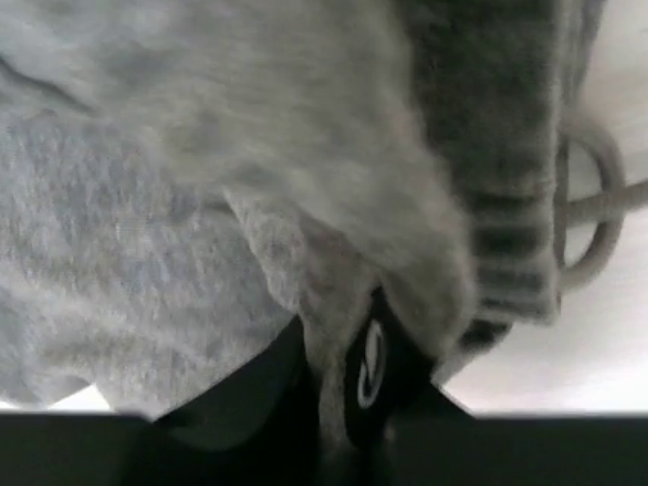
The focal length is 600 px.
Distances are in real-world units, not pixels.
The spot at (48, 433) and the spot at (210, 43) sit about 10.1 cm from each other.
The spot at (48, 433) sits 3.6 cm from the camera.
From where the picture was taken, the spot at (505, 147) is about 11.8 cm away.
Along the camera's viewing axis, the spot at (226, 75) is 12.4 cm out.
The depth of the spot at (540, 355) is 16.1 cm.
The spot at (210, 43) is at a depth of 12.2 cm.
